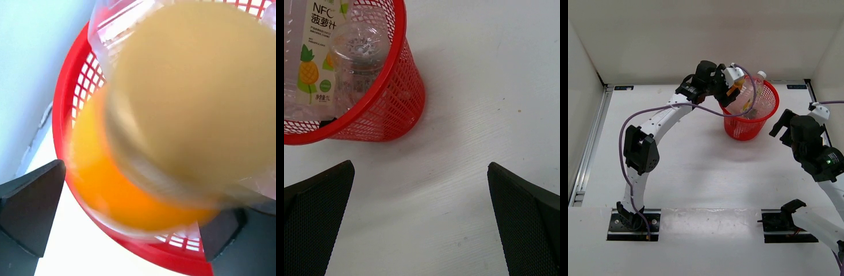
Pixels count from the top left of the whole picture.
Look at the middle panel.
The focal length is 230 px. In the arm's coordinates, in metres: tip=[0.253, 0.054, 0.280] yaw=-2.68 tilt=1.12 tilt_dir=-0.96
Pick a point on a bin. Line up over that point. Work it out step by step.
Bin: at (389, 109)
Where the gripper would land: (469, 180)
Offset right in the image ≈ -0.087 m
Offset up in the image ≈ 0.090 m
Image right, in the arm's axes = (cos(yaw), sin(yaw)) = (cos(-2.68), sin(-2.68)) = (-0.895, -0.445)
Image up, in the arm's axes = (-sin(yaw), cos(yaw)) = (0.445, -0.895)
Move = offset right × image right + offset up × image up = -0.087 × (-0.895, -0.445) + 0.090 × (0.445, -0.895) = (0.118, -0.042) m
Goal = tip + move = (0.253, 0.054) + (0.118, -0.042) = (0.371, 0.012) m
Length of the move = √(0.118² + (-0.042)²) = 0.125 m
Lined up before moving (within 0.02 m)? 0.125 ≥ 0.02, so no
